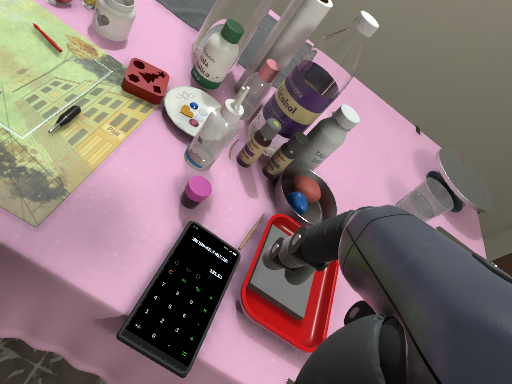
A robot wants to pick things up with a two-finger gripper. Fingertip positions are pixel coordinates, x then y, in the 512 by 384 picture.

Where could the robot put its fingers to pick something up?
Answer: [[44, 106], [82, 133]]

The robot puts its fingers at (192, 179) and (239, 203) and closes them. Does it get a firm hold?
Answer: No

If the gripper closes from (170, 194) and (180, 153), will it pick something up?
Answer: No

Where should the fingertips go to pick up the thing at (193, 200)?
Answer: [[175, 185], [207, 210]]

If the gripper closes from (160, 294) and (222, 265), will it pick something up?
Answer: No

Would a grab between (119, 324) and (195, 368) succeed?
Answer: No

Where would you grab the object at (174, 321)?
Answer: [[153, 269], [218, 312]]

